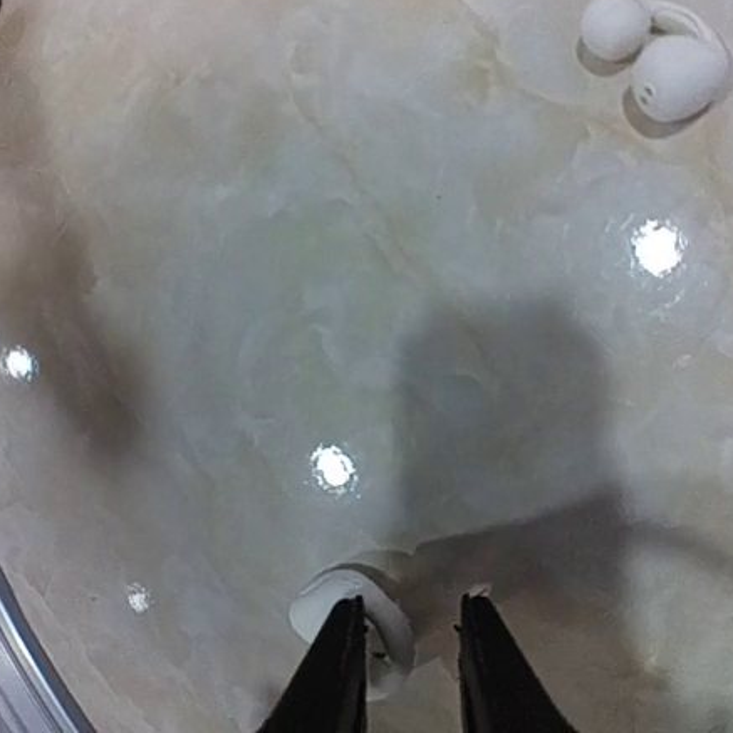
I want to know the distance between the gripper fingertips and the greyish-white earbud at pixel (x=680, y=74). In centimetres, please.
About 10.9cm
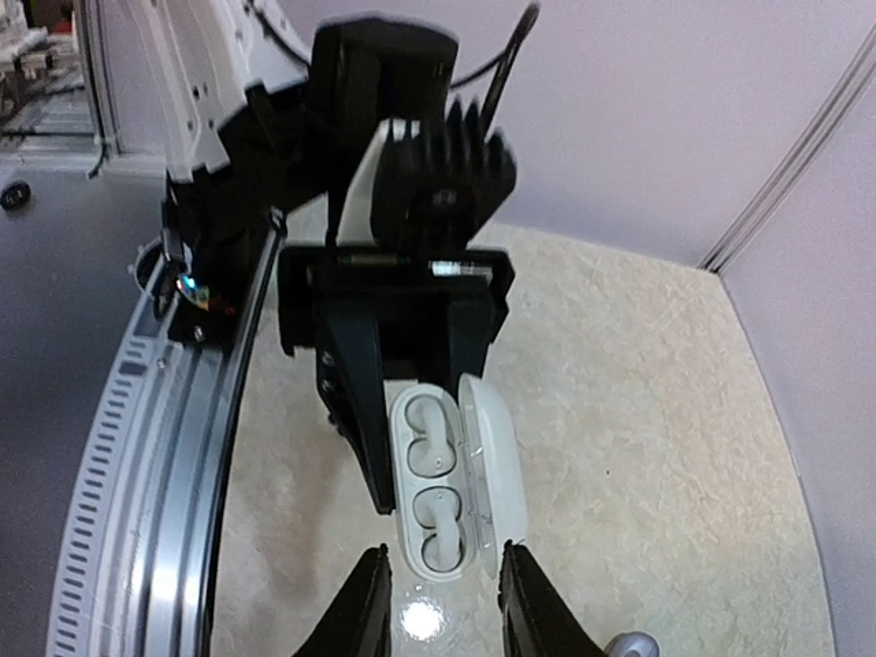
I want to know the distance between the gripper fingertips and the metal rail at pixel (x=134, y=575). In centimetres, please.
About 33.4cm
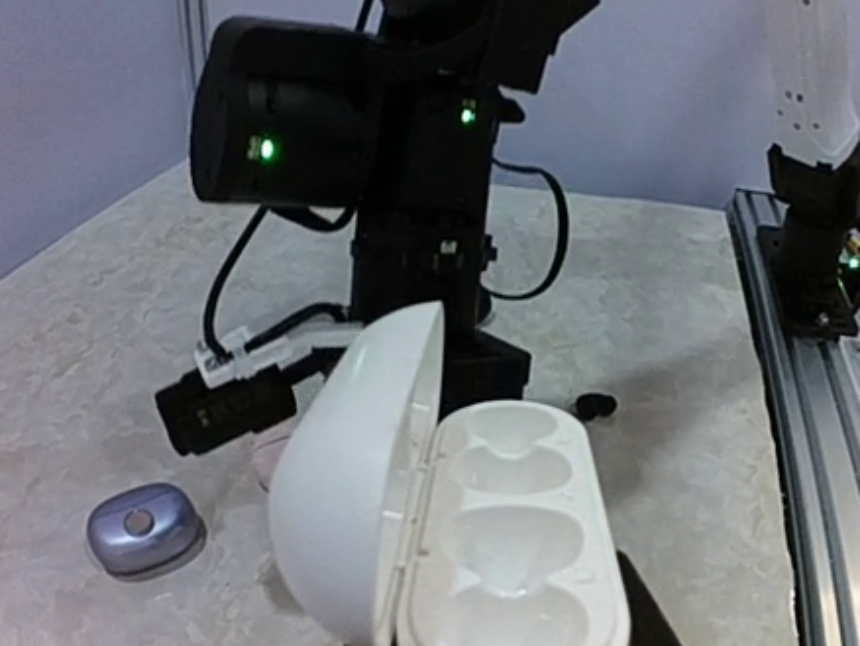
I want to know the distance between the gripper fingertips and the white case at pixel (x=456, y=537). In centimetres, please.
About 2.6cm
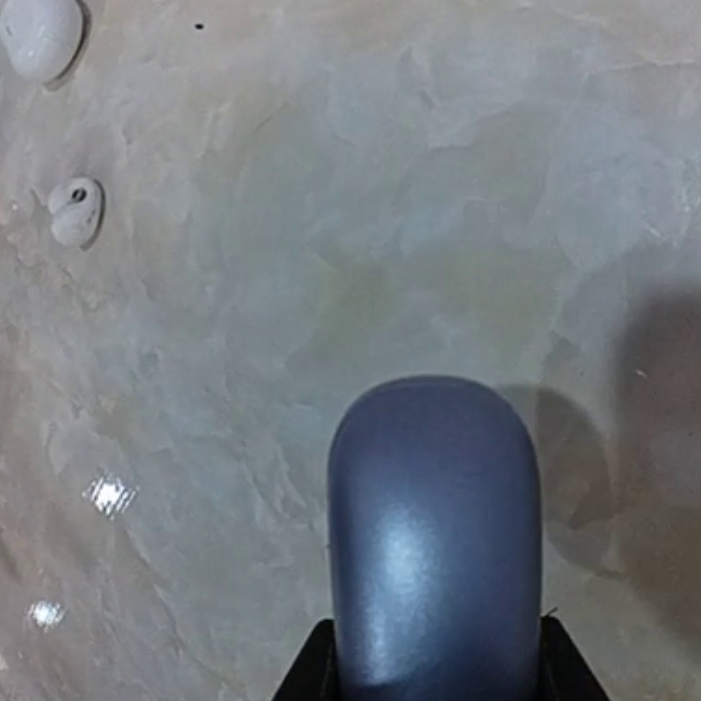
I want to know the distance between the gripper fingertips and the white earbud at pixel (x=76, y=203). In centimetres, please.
About 19.4cm
